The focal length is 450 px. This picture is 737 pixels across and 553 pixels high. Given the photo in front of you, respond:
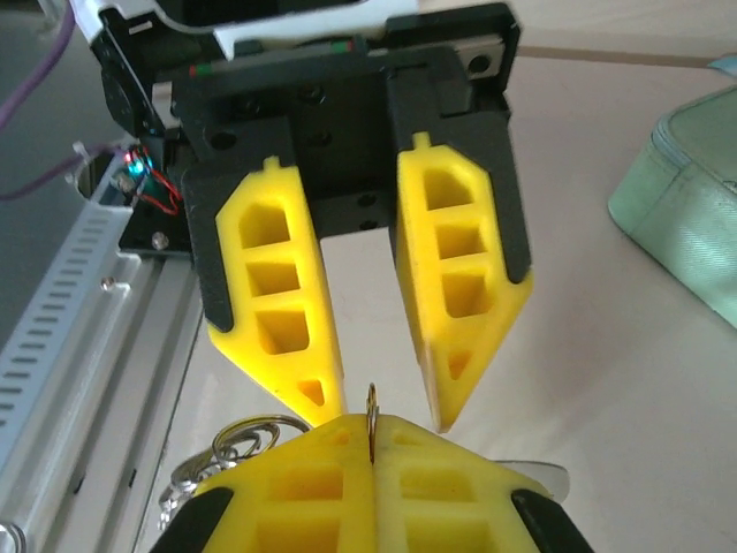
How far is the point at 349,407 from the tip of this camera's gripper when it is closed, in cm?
21.7

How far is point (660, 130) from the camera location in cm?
35.5

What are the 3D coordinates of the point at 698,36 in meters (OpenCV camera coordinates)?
(0.448, -0.324, 0.606)

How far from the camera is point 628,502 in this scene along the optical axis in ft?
0.894

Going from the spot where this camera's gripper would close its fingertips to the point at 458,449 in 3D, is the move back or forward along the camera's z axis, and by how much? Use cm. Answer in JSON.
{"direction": "back", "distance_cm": 1.9}

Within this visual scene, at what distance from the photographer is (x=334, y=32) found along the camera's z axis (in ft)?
0.445

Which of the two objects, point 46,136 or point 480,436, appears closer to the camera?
point 480,436

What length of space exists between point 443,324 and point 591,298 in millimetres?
309

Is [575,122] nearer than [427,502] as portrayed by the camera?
No

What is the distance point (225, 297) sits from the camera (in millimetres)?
99

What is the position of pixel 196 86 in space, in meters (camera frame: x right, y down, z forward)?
(-0.041, -0.046, 0.109)

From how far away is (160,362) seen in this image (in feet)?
1.035

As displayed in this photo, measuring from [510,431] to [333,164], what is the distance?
23.6 cm

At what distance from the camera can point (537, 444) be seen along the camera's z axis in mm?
291

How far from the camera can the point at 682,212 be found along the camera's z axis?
34.8 centimetres

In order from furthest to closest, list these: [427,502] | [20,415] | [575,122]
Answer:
[575,122] → [20,415] → [427,502]

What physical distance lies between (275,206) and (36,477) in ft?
0.900

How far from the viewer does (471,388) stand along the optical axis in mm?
100

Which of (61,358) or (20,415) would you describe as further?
(61,358)

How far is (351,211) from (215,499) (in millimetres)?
104

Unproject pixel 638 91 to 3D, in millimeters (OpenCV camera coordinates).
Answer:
(332, -225, 546)

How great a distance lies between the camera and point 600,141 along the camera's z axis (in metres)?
0.485

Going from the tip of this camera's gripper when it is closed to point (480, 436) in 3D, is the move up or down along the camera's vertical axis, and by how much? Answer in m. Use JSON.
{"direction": "down", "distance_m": 0.070}

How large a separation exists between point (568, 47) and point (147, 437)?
2.243 feet

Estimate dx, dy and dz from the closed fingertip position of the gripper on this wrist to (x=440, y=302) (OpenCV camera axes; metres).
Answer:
(0.015, -0.028, 0.007)

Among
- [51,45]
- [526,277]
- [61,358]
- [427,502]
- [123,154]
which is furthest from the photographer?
[51,45]

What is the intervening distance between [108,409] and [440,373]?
10.89 inches
